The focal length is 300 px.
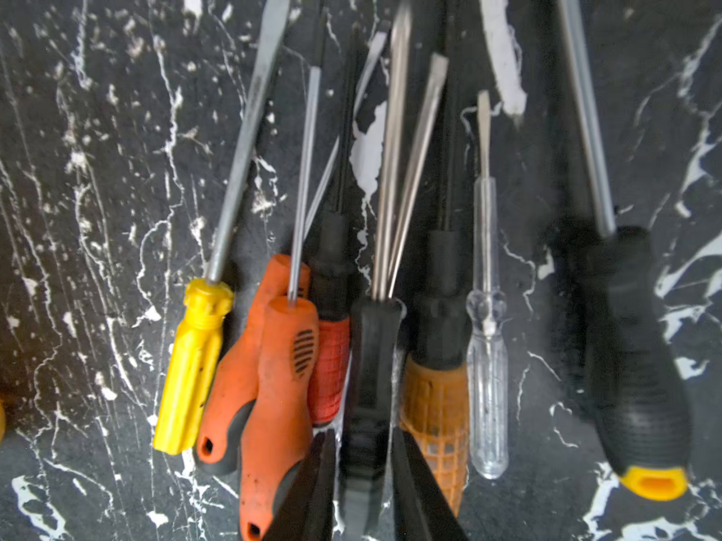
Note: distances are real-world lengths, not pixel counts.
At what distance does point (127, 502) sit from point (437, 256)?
0.202m

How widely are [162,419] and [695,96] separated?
8.06 inches

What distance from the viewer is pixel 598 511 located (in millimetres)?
133

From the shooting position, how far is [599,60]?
0.290 feet

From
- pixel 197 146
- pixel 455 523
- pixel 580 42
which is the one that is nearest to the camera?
pixel 455 523

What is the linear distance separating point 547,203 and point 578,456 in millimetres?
103

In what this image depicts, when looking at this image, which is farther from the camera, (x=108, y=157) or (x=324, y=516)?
(x=108, y=157)

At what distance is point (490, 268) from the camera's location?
10.2 centimetres

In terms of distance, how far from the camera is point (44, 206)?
120 millimetres

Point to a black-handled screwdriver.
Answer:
(373, 365)

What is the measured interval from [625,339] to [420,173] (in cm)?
8.0

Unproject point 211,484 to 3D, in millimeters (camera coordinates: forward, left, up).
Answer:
(152, 75, -101)

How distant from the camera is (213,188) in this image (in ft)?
0.364

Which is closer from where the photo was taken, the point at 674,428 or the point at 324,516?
the point at 324,516

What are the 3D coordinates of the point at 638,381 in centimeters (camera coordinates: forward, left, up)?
(9.2, -8.6, -3.2)

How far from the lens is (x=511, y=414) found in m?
0.124

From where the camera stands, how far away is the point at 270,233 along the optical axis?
0.372 ft

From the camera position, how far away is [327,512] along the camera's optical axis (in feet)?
0.235
